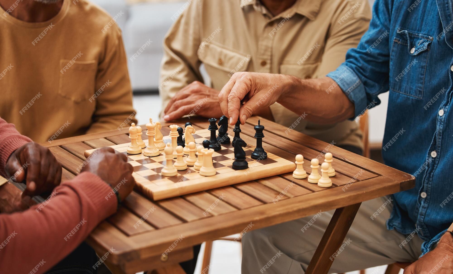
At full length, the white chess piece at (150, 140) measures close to 0.1 meters.
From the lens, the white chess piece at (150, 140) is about 1.7 meters away.
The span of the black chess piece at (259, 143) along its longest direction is 0.1 meters.
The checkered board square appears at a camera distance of 1.5 meters.
